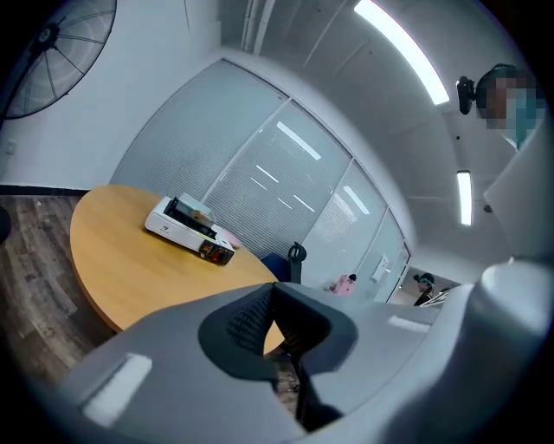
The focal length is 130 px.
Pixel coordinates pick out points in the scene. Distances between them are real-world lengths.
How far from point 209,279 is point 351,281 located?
1649 mm

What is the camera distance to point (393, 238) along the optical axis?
1820 millimetres

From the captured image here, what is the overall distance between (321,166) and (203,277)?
1.459 m

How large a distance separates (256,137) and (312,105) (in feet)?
2.979

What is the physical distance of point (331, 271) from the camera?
1526 mm

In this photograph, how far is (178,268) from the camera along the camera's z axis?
300 mm

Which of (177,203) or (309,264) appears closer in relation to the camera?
(177,203)

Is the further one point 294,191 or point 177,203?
point 294,191

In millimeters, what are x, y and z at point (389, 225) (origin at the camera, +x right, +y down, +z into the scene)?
(1868, 68, 1757)

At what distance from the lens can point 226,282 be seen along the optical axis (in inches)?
15.99

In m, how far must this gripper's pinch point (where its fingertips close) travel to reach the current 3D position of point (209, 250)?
0.417

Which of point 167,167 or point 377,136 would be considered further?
point 377,136

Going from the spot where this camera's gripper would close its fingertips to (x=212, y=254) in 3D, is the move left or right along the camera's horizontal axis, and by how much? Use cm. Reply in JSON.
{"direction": "left", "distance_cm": 24.5}

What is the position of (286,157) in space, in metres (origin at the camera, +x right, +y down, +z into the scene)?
(0.098, -0.651, 1.241)

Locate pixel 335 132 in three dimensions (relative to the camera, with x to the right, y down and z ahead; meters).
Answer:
(0.736, -1.117, 1.364)

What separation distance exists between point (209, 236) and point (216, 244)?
4.3 centimetres

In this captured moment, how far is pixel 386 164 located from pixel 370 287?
2049 millimetres

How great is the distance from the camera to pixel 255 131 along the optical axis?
1138mm

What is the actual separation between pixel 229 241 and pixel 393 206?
8.024ft

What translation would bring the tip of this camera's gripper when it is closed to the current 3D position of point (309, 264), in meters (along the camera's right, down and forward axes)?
(0.371, 0.431, 1.324)

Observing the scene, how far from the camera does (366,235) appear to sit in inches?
63.88

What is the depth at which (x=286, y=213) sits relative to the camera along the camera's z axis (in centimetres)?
130.3

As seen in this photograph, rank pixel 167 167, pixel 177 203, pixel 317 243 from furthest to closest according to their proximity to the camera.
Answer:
1. pixel 317 243
2. pixel 167 167
3. pixel 177 203

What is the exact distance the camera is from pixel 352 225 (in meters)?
1.535

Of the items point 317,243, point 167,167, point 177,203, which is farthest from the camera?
point 317,243

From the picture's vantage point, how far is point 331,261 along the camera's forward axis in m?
1.506

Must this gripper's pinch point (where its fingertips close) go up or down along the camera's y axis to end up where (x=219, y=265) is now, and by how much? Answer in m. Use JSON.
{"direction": "down", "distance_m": 0.121}
